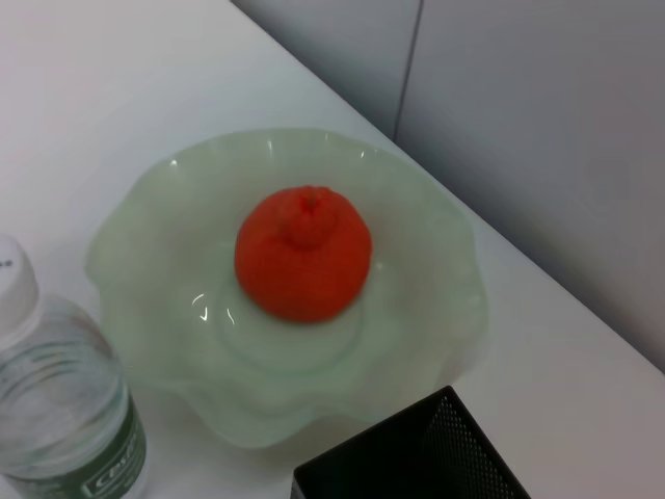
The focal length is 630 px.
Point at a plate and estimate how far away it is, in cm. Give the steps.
Position in the image: (427, 261)
Opposite edges: (238, 133), (332, 416)
Size in the image = sqrt((332 - 238)**2 + (416 - 133)**2) = 298 px
Real size ~ 18.7 cm
Depth = focal length * real size / size in the image = 630 * 18.7 / 298 = 39.5 cm
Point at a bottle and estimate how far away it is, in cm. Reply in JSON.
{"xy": [63, 416], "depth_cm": 23.1}
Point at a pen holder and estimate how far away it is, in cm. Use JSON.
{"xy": [416, 463], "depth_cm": 24.3}
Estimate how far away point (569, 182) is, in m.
0.428
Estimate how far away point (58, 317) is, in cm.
22.8
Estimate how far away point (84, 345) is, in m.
0.237
